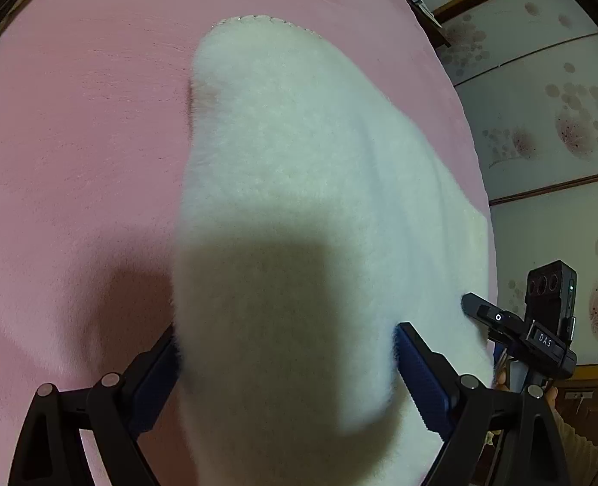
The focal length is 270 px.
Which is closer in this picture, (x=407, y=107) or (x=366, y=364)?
(x=366, y=364)

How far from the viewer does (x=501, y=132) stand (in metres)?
0.882

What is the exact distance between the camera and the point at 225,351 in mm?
86

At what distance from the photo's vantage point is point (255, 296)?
0.295 ft

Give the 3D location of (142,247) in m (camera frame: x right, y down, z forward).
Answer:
(-0.077, 0.002, 0.114)

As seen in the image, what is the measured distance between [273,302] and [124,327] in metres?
0.076

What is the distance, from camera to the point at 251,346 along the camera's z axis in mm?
86

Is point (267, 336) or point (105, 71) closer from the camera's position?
point (267, 336)

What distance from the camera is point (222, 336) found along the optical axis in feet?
0.284

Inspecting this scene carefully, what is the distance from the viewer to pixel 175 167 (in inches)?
5.09

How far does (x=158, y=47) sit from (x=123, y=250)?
0.146m

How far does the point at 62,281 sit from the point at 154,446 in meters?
0.096

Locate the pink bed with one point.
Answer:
(53, 177)

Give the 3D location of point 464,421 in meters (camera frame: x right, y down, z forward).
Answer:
(0.043, 0.045, 0.046)

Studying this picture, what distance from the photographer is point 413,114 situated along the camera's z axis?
30.2 centimetres

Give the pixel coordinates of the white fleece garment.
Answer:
(290, 203)

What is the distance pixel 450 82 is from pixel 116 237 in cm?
74.9

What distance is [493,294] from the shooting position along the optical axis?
1.285 ft
